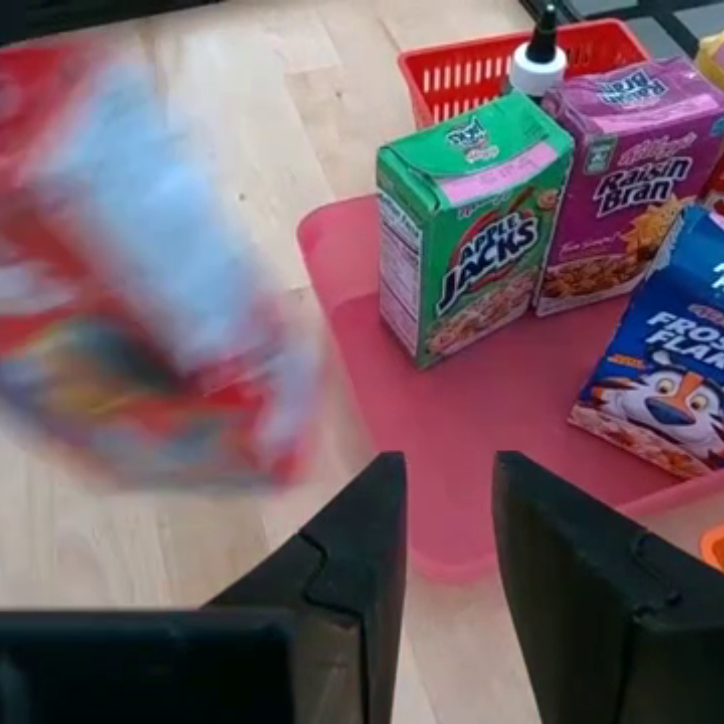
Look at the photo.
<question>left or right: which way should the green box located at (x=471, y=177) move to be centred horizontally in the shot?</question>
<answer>Left</answer>
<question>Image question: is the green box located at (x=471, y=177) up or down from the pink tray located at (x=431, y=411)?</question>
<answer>Up</answer>
